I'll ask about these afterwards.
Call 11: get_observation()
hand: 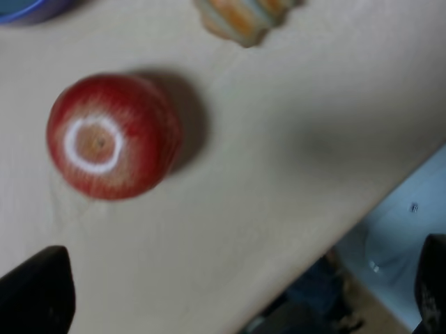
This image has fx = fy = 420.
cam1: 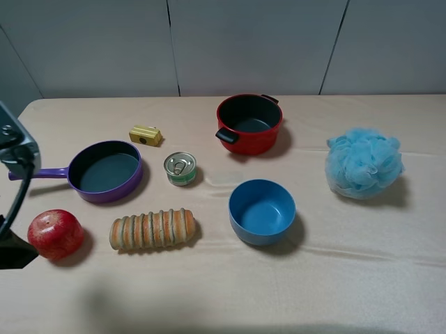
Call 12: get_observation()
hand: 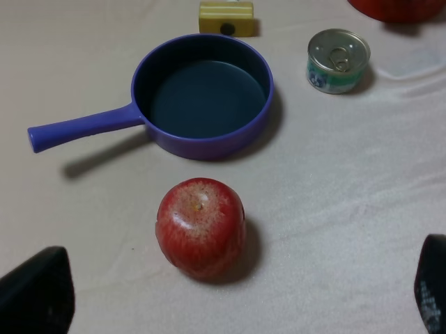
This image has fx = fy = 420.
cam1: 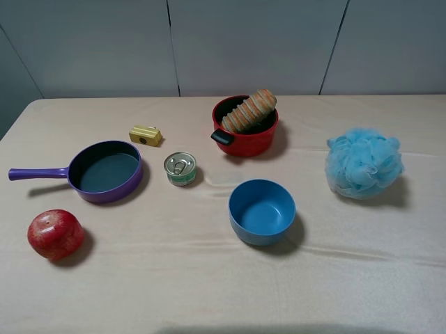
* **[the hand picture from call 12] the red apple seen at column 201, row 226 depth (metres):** 0.32
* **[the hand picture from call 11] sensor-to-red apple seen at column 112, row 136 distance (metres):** 0.23
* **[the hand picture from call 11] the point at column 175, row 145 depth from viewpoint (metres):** 0.25
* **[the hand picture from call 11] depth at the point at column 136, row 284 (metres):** 0.32
